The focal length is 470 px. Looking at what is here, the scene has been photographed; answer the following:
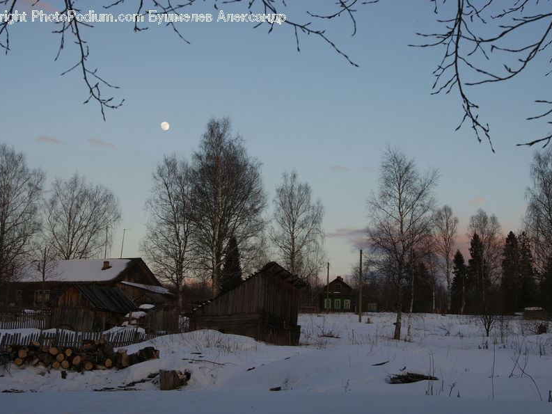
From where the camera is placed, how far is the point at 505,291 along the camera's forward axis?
43.5 meters

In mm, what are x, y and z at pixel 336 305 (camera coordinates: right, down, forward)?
(7193, 11741, 56152)

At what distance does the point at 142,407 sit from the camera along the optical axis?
486 cm

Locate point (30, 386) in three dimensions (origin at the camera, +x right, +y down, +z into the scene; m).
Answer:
(-5.18, 3.79, 10.05)

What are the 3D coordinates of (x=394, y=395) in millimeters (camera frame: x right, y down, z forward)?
(1355, 2159, 5405)

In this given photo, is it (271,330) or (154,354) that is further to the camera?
(271,330)

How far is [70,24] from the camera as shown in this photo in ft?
10.8

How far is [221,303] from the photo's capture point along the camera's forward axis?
20038mm

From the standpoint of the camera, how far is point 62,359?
10.9m

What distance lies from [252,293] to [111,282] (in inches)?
922

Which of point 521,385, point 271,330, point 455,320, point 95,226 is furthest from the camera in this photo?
point 95,226

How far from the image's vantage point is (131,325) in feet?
82.0

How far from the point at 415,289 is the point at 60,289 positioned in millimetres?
41235

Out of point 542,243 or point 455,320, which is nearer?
point 542,243

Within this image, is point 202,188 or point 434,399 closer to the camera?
point 434,399

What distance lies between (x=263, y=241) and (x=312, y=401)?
24.9 m

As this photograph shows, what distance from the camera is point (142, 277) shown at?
4331cm

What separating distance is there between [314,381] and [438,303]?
7060 centimetres

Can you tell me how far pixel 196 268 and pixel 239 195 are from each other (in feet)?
14.9

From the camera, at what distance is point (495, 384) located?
6.63 meters

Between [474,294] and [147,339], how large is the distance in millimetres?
24618

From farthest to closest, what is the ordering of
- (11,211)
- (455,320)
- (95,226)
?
1. (95,226)
2. (455,320)
3. (11,211)

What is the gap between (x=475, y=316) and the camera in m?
36.6
